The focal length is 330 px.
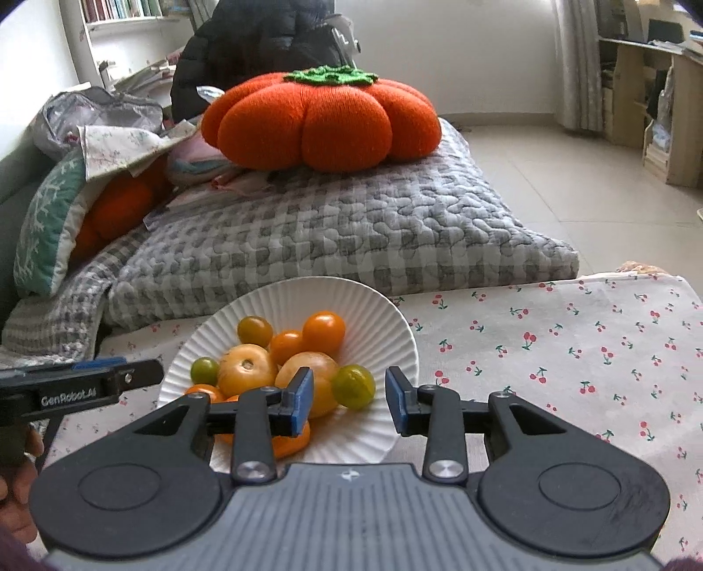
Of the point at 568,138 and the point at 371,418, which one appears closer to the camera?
the point at 371,418

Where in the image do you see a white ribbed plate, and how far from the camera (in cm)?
(374, 303), 26.0 cm

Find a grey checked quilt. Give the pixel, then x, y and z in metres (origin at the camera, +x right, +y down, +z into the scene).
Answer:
(330, 238), at (-0.019, -0.060, 0.327)

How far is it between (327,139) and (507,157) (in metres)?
1.44

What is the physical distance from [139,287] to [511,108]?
232.4 cm

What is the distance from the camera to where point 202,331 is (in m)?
0.29

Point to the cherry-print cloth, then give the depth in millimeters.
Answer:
(570, 343), 235 millimeters

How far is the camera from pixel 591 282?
0.27m

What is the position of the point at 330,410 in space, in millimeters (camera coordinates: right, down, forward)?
(-13, 79, 219)

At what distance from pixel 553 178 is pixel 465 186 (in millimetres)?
1219

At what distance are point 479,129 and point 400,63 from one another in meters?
0.68

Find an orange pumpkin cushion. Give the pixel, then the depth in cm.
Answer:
(320,123), 34.7 cm

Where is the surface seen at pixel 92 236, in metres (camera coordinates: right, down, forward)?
(-0.497, -0.119, 0.482)

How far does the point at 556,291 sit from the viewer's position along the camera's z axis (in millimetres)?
272

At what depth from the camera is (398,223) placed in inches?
12.43

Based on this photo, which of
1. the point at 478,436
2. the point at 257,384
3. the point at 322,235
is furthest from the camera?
the point at 322,235

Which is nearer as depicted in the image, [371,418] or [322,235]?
[371,418]

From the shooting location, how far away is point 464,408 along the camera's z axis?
0.09 meters

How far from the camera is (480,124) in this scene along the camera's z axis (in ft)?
6.16

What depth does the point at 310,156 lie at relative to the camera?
37.2cm

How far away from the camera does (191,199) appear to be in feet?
1.54
